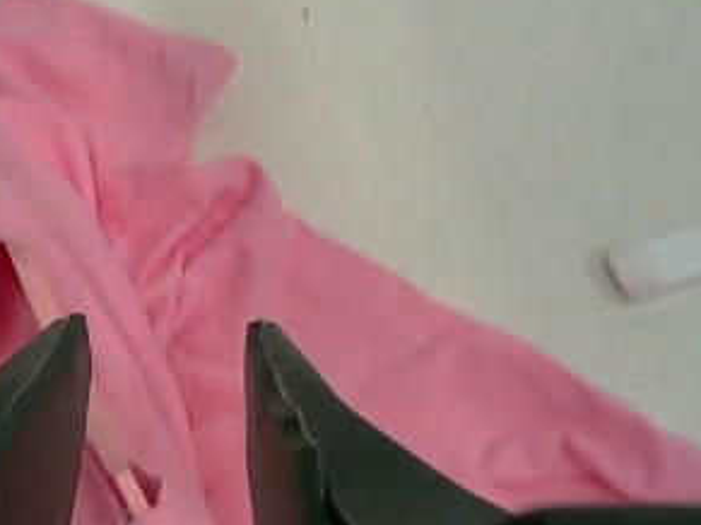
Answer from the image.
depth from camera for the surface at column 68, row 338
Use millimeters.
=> Approx. 130 millimeters.
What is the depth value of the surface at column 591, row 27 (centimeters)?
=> Approx. 65.4 centimeters.
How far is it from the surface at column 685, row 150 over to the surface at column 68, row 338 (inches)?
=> Approx. 21.7 inches.
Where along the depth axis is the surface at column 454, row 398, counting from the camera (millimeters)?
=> Approx. 515 millimeters.
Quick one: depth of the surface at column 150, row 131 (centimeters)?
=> Approx. 55.0 centimeters.
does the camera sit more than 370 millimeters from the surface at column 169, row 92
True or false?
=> True.
